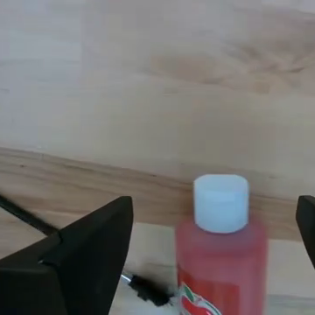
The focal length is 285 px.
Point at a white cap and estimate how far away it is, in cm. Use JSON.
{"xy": [219, 201], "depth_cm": 13.4}
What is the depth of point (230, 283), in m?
0.14
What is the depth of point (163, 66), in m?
0.15
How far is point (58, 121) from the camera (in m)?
0.15
